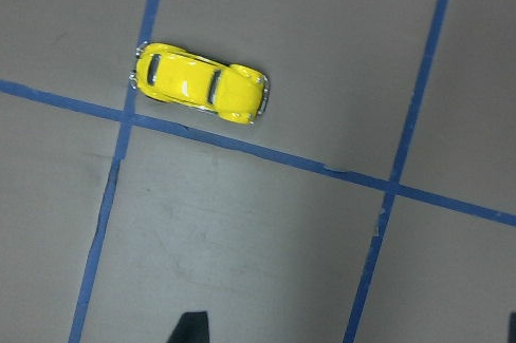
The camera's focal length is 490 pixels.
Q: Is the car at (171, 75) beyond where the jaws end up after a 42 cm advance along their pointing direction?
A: no
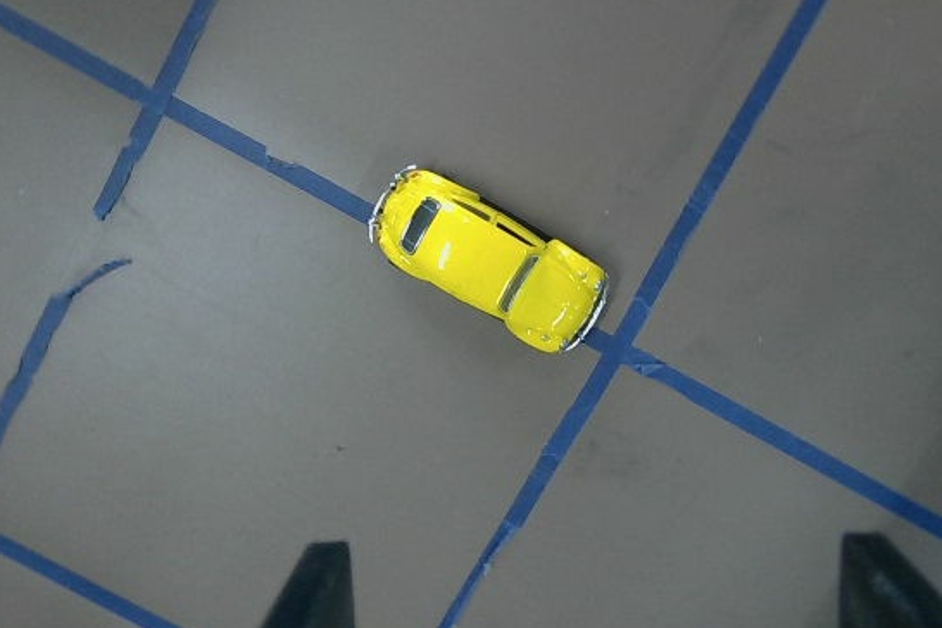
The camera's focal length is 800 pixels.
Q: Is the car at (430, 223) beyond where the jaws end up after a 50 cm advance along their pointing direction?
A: no
